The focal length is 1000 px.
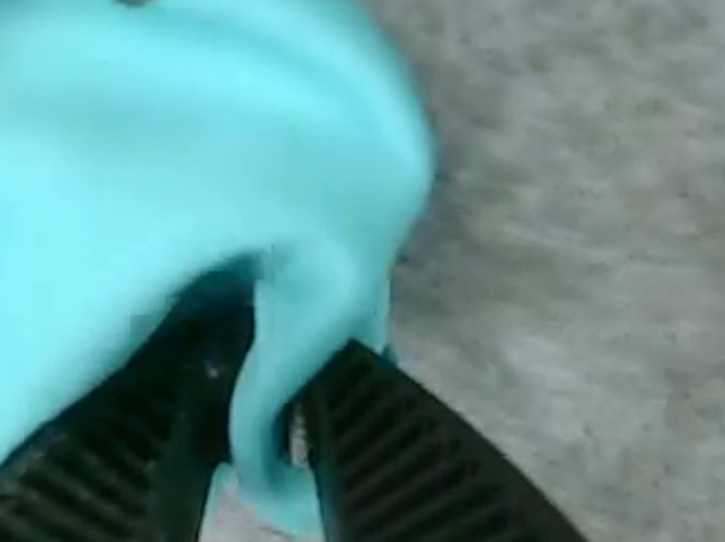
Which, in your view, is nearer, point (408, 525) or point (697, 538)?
point (408, 525)

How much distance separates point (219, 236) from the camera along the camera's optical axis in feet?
0.40

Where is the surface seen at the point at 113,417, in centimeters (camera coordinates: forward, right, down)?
(11.1, -2.8, 1.6)

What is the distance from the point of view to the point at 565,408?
0.548 feet

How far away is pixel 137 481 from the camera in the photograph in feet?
0.34

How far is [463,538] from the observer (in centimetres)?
9.6

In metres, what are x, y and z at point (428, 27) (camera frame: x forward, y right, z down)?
(0.136, 0.009, -0.033)

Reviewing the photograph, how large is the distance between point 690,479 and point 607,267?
0.04m

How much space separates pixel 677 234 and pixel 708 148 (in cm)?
1.4

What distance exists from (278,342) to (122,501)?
3.0cm

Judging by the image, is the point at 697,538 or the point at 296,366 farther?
the point at 697,538

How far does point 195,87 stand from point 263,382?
0.04 meters

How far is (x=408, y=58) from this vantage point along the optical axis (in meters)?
0.14

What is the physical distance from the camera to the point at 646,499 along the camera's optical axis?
0.577 feet

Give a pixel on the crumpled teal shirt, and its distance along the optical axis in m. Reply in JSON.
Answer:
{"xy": [1, 157], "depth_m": 0.125}

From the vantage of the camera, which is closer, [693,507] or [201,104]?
[201,104]

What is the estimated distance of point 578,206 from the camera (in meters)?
0.15

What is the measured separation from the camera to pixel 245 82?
4.75 inches
